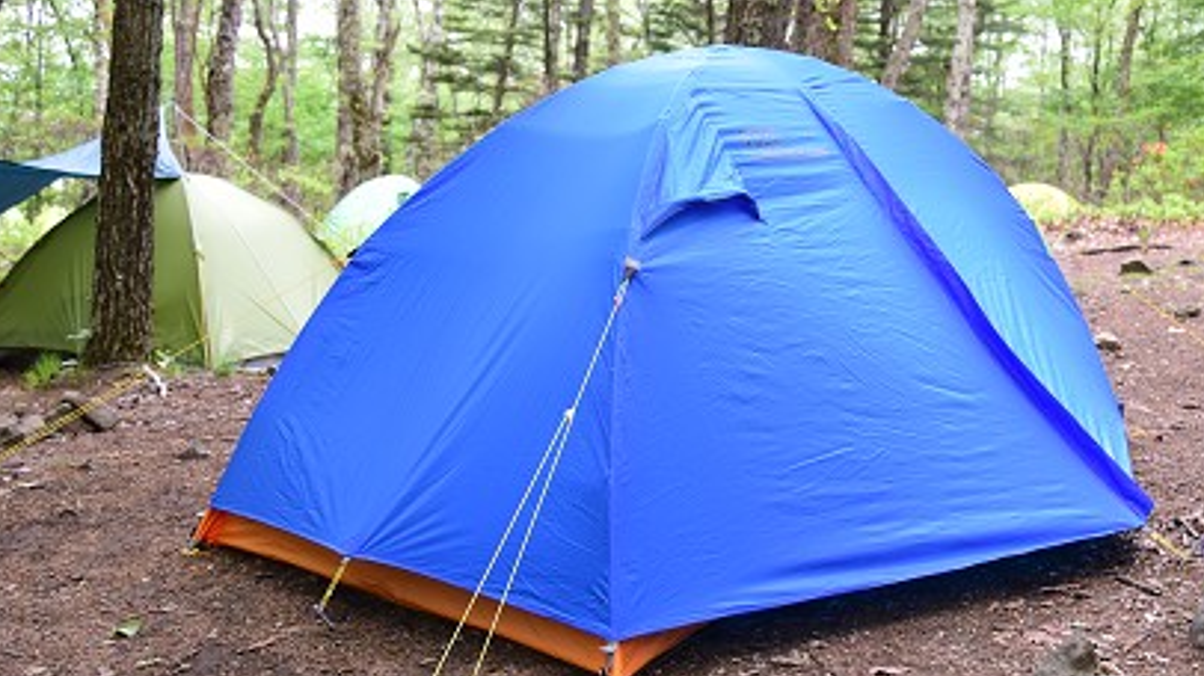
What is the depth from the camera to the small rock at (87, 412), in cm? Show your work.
Edge pixels: (52, 410), (120, 421)
Actual size across the line of sight: about 33.7 cm
Apparent size = sqrt((120 - 52)^2 + (421 - 410)^2) = 69 px
Focal length: about 1150 px
Depth = focal length * actual size / apparent size = 1150 * 33.7 / 69 = 561.7 cm
